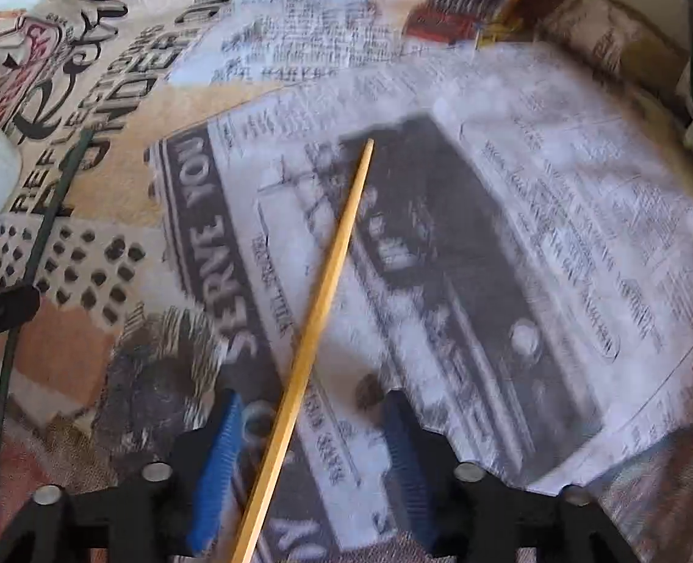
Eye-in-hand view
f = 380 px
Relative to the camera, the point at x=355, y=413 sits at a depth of 12.2 centimeters.
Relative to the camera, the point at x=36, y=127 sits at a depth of 20.2 centimeters.
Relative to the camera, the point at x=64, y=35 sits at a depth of 27.4 centimeters.
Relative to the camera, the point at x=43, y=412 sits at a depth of 11.7 centimeters.
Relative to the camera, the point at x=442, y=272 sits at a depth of 14.2 centimeters.
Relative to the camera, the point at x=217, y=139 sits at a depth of 17.5 centimeters.
